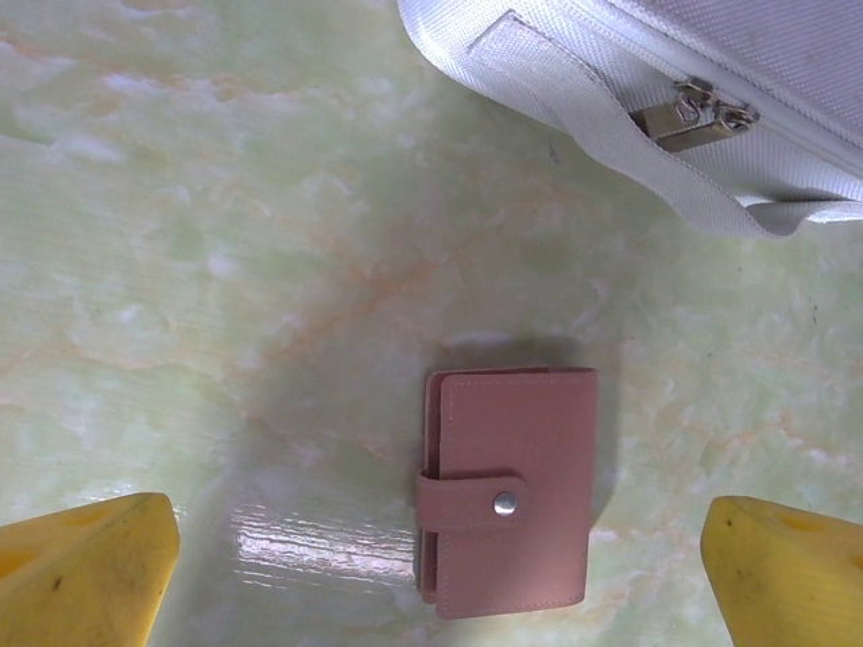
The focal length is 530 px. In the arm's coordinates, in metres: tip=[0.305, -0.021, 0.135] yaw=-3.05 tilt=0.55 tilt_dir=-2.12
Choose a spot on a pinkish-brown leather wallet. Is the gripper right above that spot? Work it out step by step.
Pinkish-brown leather wallet: at (504, 481)
Spot straight below the gripper: (332, 374)
Error right in the image ≈ 0.066 m
Error up in the image ≈ -0.044 m
Image right, in the arm's axes = (cos(yaw), sin(yaw)) = (cos(-3.05), sin(-3.05)) = (-0.996, -0.091)
Image up, in the arm's axes = (-sin(yaw), cos(yaw)) = (0.091, -0.996)
Move = error right × image right + error up × image up = 0.066 × (-0.996, -0.091) + (-0.044) × (0.091, -0.996) = (-0.070, 0.038) m
New position = tip + move = (0.305, -0.021) + (-0.070, 0.038) = (0.235, 0.017) m
Length of the move = √((-0.070)² + 0.038²) = 0.080 m
Lined up (within 0.02 m)? 0.080 ≥ 0.02, so no
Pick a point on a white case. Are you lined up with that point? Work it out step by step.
White case: at (576, 64)
Spot straight below the gripper: (332, 374)
Error right in the image ≈ 0.065 m
Error up in the image ≈ 0.105 m
Image right, in the arm's axes = (cos(yaw), sin(yaw)) = (cos(-3.05), sin(-3.05)) = (-0.996, -0.091)
Image up, in the arm's axes = (-sin(yaw), cos(yaw)) = (0.091, -0.996)
Move = error right × image right + error up × image up = 0.065 × (-0.996, -0.091) + 0.105 × (0.091, -0.996) = (-0.055, -0.110) m
New position = tip + move = (0.305, -0.021) + (-0.055, -0.110) = (0.250, -0.131) m
Length of the move = √((-0.055)² + (-0.110)²) = 0.123 m
Lined up (within 0.02 m)? 0.123 ≥ 0.02, so no
